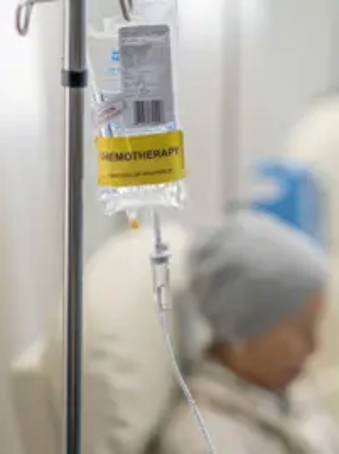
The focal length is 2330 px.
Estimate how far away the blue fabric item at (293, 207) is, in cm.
374.1
